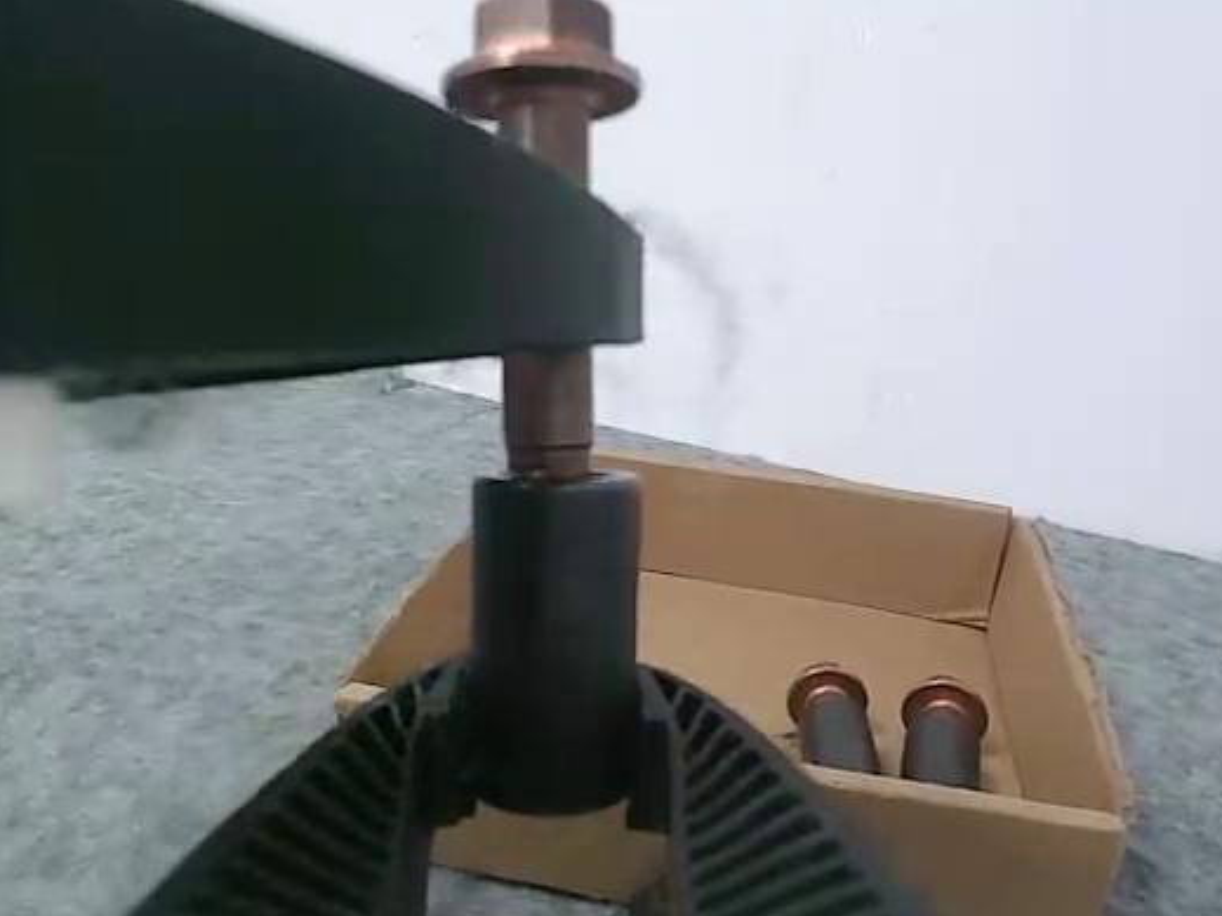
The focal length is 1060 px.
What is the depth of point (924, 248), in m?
0.436
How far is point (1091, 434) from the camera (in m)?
0.432
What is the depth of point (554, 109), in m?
0.108
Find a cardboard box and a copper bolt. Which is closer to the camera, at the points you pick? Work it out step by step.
Cardboard box: pixel (778, 573), depth ≈ 36.4 cm
Copper bolt: pixel (825, 698), depth ≈ 27.7 cm
Comparison: 27.7 < 36.4
Closer to the camera: copper bolt
